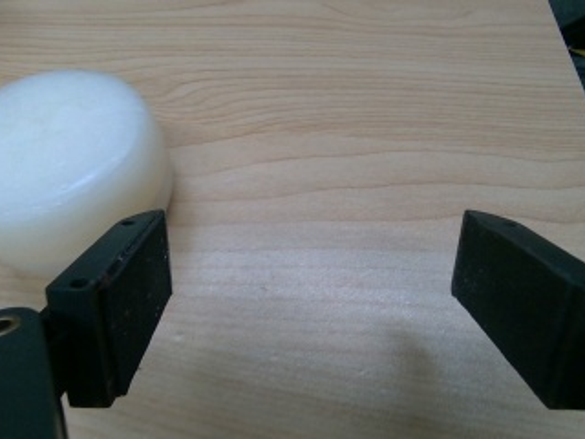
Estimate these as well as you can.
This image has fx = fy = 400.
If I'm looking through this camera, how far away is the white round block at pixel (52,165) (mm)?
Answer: 108mm
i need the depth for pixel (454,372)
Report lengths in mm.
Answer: 115mm
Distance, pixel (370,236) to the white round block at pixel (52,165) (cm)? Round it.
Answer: 10cm
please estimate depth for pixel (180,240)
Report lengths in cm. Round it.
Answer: 14cm
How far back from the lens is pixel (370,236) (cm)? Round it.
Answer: 14cm
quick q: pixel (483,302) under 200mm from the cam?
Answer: Yes
